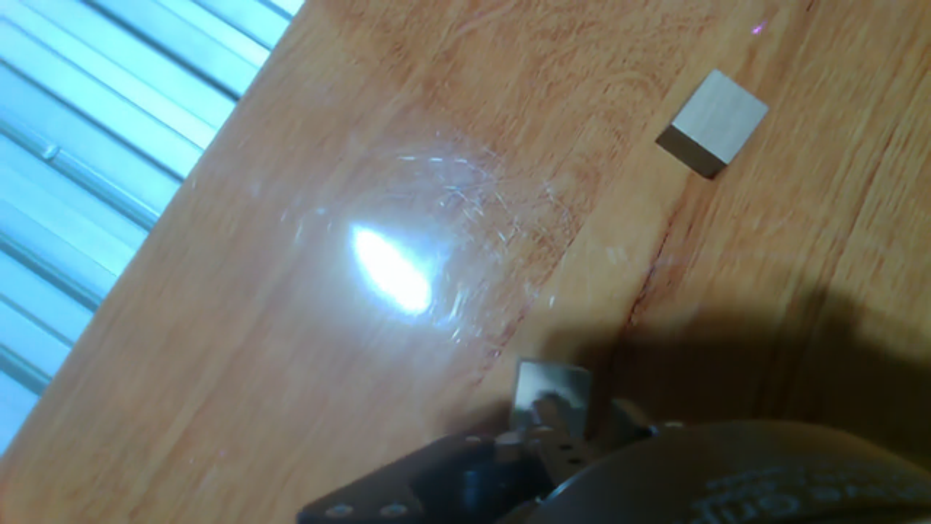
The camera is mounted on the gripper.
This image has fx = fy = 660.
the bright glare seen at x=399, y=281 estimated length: 4.7 cm
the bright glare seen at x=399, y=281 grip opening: 1.9 cm
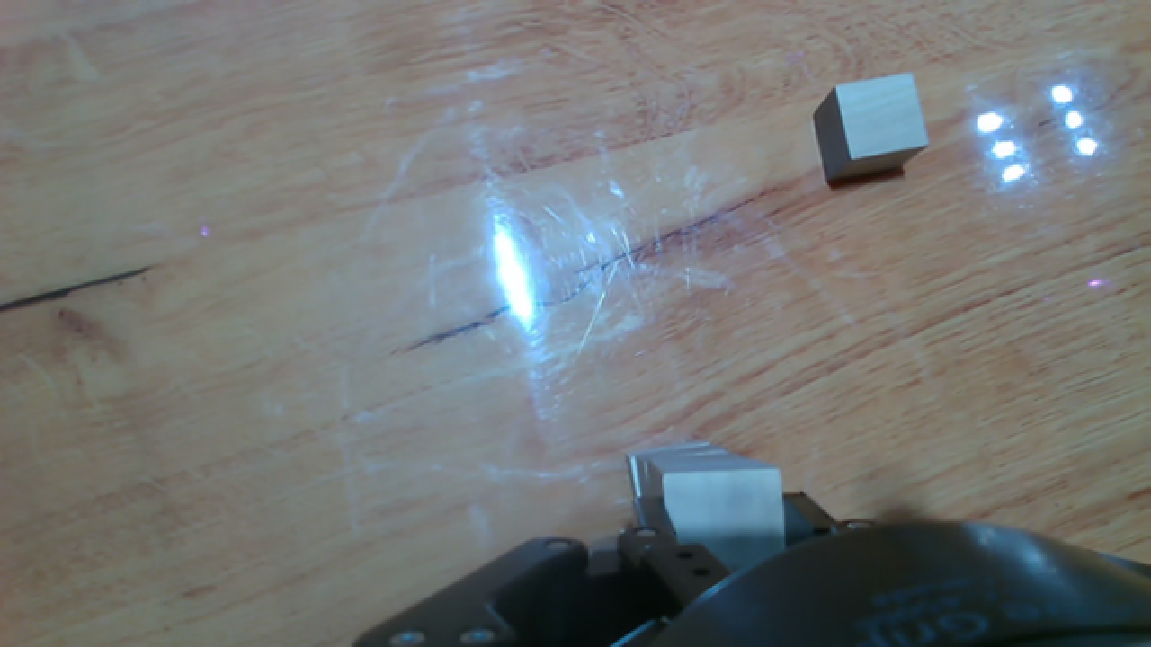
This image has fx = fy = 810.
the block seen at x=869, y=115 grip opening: 3.9 cm
